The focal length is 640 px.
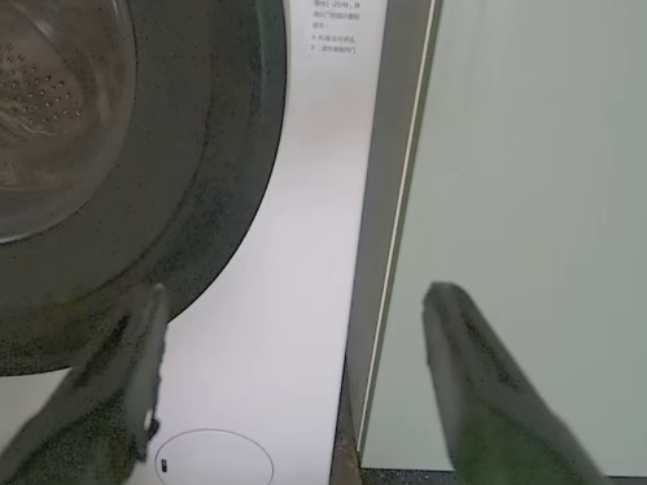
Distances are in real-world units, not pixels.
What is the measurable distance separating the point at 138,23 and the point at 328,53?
0.391 feet

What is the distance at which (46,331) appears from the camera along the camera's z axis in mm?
463

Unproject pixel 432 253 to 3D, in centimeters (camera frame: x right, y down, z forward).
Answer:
(8.1, 0.8, 49.5)

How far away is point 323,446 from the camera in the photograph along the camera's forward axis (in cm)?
58.6

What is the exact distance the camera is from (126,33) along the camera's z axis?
1.255ft

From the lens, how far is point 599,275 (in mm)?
511

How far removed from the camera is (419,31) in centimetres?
40.6

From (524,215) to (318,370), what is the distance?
0.678 ft

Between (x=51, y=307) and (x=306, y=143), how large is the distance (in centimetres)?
22.0

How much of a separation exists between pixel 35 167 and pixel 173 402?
0.776ft

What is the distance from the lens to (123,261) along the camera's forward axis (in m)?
0.439

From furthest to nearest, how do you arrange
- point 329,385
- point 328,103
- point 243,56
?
point 329,385 → point 328,103 → point 243,56

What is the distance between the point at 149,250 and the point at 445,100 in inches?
8.90

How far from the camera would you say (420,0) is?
1.302ft

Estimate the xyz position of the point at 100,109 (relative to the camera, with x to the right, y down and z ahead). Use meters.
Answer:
(-0.150, -0.089, 0.413)

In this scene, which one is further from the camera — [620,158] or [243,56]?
[620,158]

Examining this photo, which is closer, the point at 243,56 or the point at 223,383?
the point at 243,56

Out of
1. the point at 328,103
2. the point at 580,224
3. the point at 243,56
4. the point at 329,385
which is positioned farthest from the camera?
the point at 329,385

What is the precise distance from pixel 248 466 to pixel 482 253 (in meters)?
0.292

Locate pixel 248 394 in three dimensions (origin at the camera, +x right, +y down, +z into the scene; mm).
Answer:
(-66, 129, 552)

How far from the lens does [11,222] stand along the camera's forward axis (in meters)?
0.449

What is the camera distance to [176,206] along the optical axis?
0.418 meters

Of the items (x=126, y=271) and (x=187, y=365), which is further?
(x=187, y=365)
